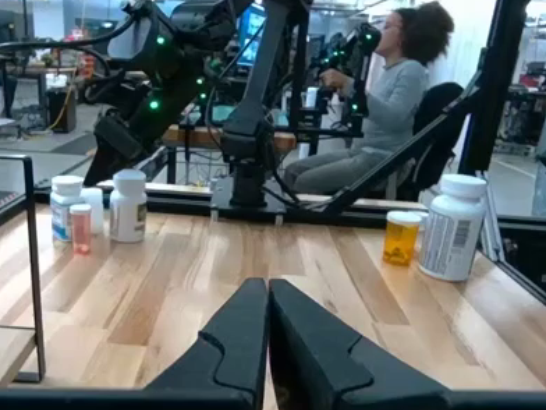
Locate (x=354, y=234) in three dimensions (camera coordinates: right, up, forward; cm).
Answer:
(13.1, -5.0, 75.5)

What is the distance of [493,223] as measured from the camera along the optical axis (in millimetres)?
733

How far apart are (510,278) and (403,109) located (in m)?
1.138

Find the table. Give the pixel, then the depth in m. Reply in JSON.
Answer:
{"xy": [244, 289], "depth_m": 0.097}

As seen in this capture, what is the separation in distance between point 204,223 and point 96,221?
0.176m

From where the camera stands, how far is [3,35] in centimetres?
430.7

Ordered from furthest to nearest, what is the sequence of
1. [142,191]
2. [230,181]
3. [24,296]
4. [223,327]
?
[230,181]
[142,191]
[24,296]
[223,327]

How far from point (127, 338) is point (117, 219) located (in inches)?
9.35

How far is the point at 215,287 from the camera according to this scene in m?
0.526

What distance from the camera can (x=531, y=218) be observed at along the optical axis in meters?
0.865

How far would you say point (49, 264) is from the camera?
53.7 cm

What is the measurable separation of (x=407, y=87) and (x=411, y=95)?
0.110 ft

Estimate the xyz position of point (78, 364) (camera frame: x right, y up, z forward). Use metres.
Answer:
(-0.167, -0.137, 0.367)

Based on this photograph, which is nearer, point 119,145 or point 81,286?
point 81,286

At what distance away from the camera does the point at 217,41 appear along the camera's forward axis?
0.548m

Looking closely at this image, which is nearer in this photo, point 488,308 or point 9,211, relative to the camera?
point 488,308

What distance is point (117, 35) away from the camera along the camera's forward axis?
543 millimetres

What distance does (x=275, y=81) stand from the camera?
643 millimetres
